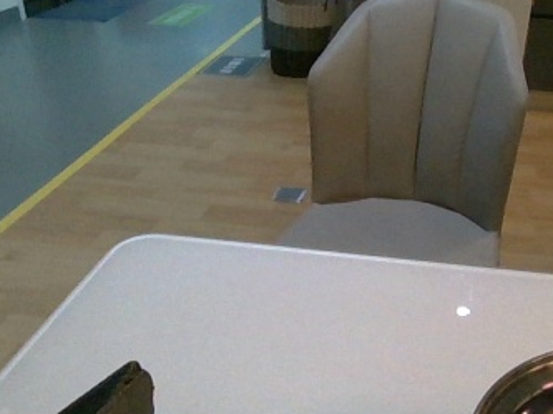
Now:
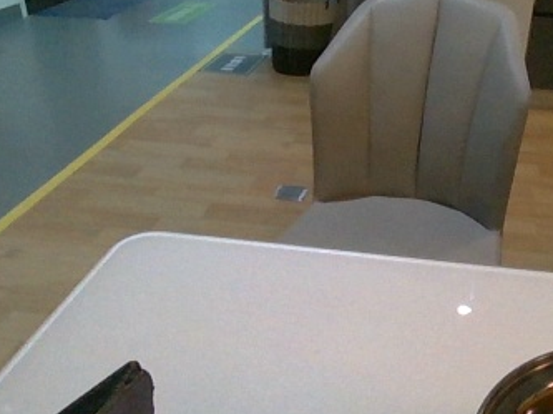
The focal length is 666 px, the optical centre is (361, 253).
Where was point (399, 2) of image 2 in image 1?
[397, 4]
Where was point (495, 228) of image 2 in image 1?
[493, 229]
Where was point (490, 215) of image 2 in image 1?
[488, 216]
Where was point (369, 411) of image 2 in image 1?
[367, 412]
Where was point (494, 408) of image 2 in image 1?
[490, 409]
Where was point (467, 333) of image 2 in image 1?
[465, 334]
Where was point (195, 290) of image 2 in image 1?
[193, 292]
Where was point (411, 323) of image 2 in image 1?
[408, 324]
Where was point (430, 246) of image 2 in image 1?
[429, 248]
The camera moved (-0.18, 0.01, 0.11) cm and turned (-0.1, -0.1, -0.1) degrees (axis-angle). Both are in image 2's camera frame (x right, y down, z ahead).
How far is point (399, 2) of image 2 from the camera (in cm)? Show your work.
Match in image 1: (397, 4)
Lens distortion: small
With the camera's turn undone = (397, 4) rotated by (0.1, 0.1, 0.1) degrees = (399, 3)
Disparity in y = 3 - 2 = 1 px, too small to triangulate
Depth by eye ~ 142.2 cm
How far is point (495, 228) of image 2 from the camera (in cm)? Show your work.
Match in image 1: (493, 229)
Lens distortion: small
With the camera's turn undone = (493, 229) rotated by (0.1, 0.1, 0.1) degrees = (494, 228)
Disparity in x = 494 - 495 = -1 px, too small to triangulate
Depth by eye ~ 147.4 cm
